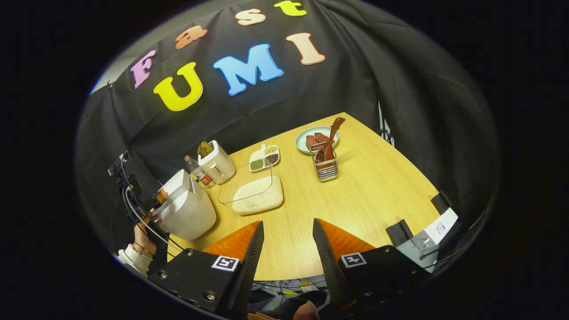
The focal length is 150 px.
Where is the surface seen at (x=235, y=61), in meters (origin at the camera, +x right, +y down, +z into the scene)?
(-0.285, -0.658, 0.571)

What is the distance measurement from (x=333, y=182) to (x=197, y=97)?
861mm

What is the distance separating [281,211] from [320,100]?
2.527ft

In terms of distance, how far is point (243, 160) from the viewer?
2.431 feet

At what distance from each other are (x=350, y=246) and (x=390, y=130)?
98.9cm

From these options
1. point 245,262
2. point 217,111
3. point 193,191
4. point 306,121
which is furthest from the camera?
point 306,121

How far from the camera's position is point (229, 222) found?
1.512ft

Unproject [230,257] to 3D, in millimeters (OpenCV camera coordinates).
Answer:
(-39, 75, 73)

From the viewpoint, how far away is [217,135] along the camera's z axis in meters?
0.824

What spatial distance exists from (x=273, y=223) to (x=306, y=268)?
19.1cm

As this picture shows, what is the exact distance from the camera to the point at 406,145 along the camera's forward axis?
59.7cm

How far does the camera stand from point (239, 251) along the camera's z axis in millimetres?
83

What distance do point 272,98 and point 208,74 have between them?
43.4 cm

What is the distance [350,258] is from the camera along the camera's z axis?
6.3cm

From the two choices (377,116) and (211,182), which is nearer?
(211,182)

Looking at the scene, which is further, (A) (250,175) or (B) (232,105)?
(B) (232,105)

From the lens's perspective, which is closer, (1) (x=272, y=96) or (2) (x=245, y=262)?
(2) (x=245, y=262)

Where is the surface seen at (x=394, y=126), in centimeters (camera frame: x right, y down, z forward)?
(65.5, -25.5, 64.8)

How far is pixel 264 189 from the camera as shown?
1.655 ft

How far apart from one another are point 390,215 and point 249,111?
0.877 m

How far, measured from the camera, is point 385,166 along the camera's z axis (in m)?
0.405

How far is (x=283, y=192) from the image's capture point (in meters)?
0.491

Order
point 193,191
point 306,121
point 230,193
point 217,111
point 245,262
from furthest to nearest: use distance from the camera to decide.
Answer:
point 306,121 → point 217,111 → point 230,193 → point 193,191 → point 245,262
